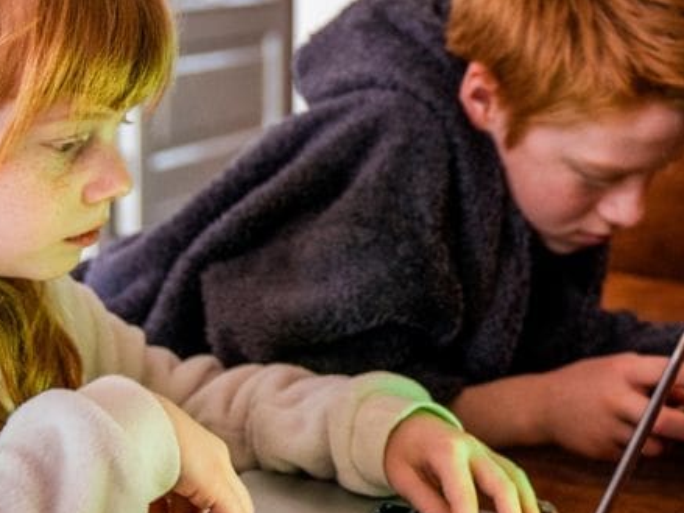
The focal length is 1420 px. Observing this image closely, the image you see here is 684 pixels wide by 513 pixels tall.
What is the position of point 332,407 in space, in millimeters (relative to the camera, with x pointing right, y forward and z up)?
(-6, 936, -100)

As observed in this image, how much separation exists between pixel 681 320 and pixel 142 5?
2.95ft

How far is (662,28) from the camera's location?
1.17 m

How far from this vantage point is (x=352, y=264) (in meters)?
1.13

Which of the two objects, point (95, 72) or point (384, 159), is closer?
point (95, 72)

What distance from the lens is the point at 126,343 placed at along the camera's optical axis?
1.06 metres

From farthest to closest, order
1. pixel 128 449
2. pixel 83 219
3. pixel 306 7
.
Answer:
pixel 306 7 > pixel 83 219 > pixel 128 449

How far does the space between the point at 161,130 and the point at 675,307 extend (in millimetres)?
1560

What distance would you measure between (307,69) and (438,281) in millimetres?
320

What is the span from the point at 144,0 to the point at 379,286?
389 mm

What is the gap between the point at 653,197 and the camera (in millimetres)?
1721

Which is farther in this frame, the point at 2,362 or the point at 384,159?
the point at 384,159

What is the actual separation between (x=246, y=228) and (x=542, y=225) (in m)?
0.27

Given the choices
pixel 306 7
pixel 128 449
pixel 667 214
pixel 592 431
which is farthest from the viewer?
pixel 306 7

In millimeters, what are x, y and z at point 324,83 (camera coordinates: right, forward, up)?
(-16, 1314, 159)

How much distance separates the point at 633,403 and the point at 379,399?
28 centimetres

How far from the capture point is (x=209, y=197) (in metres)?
1.28

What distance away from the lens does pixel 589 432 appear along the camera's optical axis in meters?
1.12

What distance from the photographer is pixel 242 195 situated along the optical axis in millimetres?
1276

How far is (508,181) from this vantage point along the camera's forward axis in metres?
1.27

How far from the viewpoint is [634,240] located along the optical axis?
1.74 meters

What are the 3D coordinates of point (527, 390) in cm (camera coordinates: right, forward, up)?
(15, 117, -11)
